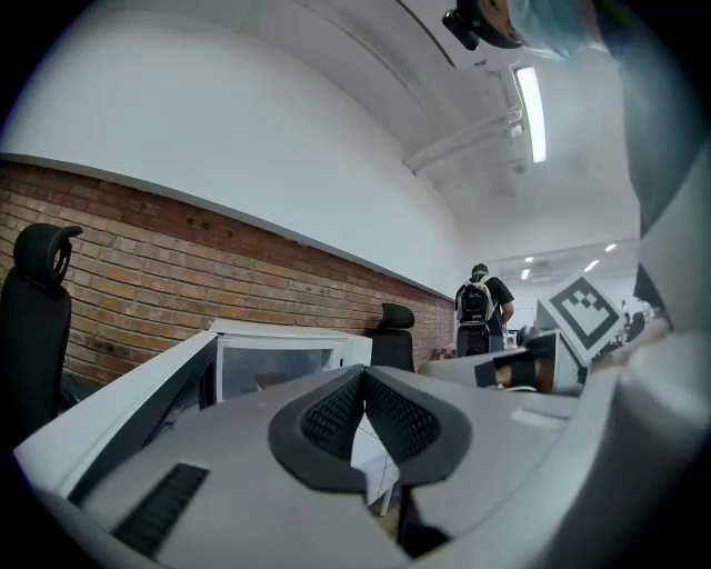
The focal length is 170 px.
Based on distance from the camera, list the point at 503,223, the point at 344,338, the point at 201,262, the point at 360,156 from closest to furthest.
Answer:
the point at 344,338, the point at 201,262, the point at 360,156, the point at 503,223

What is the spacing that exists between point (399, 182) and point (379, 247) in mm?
844

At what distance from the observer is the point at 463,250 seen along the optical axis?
2.679 metres

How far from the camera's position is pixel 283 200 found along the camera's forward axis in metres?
0.694

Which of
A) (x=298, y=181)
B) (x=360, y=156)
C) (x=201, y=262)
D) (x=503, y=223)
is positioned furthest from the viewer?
(x=503, y=223)

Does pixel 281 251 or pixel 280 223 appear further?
pixel 281 251

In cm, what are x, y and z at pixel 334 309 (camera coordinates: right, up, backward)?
(-13.3, -16.0, -101.1)

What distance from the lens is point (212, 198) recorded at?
0.490 metres

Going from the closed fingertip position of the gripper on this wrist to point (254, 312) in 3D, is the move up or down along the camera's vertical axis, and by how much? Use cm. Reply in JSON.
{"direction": "down", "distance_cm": 8.4}

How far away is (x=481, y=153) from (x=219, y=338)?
9.369 feet

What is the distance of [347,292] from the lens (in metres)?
1.087

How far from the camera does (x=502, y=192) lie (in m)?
2.017

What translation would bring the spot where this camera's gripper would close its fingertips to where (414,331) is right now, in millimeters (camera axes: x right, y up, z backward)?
(588, -444, -1522)

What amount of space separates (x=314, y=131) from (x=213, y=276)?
1015 millimetres

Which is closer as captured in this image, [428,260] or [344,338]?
[344,338]

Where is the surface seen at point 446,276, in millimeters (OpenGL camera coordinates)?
(1147, 92, -2008)

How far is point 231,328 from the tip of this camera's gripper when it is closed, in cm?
38.6

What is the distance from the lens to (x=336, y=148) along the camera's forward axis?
94.0cm

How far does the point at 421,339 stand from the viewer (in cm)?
171.8

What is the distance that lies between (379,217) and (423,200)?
1030 millimetres

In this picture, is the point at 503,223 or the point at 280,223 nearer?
the point at 280,223

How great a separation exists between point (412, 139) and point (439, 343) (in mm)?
2613

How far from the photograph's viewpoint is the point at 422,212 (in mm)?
1742

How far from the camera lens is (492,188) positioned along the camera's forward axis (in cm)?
201.1

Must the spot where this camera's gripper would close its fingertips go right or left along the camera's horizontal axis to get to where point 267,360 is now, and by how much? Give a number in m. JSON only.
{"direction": "left", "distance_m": 0.343}

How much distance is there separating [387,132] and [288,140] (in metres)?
1.394

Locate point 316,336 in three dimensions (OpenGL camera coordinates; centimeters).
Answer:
(-11.0, -14.4, -43.7)
